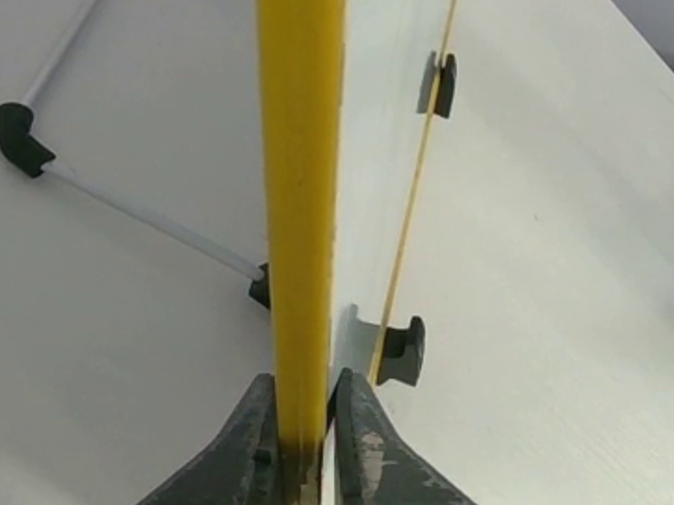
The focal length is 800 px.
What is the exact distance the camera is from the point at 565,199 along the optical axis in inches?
18.82

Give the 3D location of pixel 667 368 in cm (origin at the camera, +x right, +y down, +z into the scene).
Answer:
(19.5, 6.9, 47.4)

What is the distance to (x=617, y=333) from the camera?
0.452m

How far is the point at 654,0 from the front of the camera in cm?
74.1

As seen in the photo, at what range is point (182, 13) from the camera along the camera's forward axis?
0.339m

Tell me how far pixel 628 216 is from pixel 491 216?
151 millimetres

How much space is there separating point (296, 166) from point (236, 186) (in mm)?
247

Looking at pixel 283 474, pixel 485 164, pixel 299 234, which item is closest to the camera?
pixel 299 234

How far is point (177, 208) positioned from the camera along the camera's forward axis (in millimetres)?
292

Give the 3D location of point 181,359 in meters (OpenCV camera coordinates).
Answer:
(-0.052, 0.036, 0.265)

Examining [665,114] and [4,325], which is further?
[665,114]

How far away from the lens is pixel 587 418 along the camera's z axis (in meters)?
0.399

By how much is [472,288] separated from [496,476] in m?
0.090

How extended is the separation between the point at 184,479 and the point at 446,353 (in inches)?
10.53

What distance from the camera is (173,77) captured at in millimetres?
320

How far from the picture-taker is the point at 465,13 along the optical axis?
497 millimetres

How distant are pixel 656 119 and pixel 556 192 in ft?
0.659

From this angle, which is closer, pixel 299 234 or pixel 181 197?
pixel 299 234

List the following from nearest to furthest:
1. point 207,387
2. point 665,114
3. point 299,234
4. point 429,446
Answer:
point 299,234, point 207,387, point 429,446, point 665,114

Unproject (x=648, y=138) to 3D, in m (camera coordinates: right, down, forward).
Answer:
(0.231, -0.084, 0.603)

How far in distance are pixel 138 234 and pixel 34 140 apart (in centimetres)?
4.6

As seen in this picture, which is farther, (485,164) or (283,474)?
(485,164)

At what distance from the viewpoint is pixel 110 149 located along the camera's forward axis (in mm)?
285
